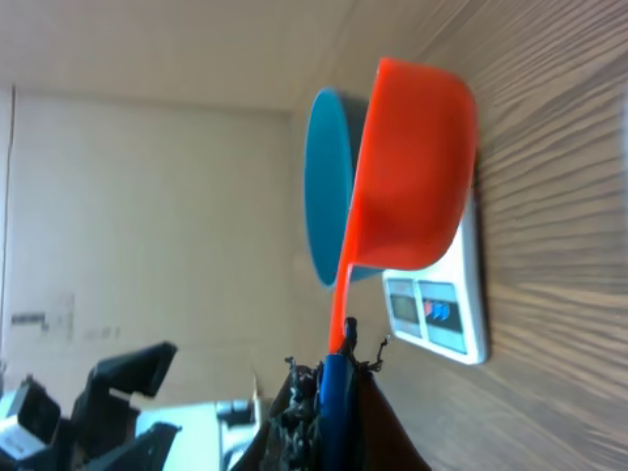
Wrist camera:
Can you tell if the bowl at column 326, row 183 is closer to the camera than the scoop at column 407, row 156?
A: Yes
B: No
B

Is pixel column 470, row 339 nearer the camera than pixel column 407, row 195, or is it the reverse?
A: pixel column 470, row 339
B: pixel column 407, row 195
B

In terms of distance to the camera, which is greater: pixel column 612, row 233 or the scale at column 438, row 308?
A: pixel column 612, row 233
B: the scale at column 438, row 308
B

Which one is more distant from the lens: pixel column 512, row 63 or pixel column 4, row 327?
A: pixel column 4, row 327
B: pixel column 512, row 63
A

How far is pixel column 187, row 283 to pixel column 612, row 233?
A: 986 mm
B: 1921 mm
A

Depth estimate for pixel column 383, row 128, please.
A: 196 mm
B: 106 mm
B

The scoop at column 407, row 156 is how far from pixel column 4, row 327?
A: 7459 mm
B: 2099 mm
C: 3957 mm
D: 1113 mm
D

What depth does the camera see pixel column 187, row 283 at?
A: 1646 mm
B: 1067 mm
B

